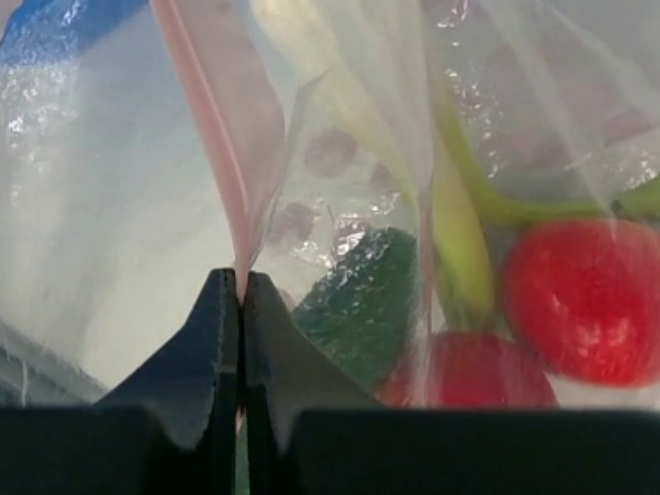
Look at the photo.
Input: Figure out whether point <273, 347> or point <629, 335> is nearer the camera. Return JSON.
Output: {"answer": "point <273, 347>"}
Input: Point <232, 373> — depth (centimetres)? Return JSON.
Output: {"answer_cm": 9.2}
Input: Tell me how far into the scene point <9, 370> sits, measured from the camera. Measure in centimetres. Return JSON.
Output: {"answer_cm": 53.5}
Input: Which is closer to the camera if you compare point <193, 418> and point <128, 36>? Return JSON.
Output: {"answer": "point <193, 418>"}
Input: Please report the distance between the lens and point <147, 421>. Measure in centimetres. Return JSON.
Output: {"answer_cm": 4.0}
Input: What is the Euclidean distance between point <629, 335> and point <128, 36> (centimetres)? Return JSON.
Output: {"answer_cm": 34.6}
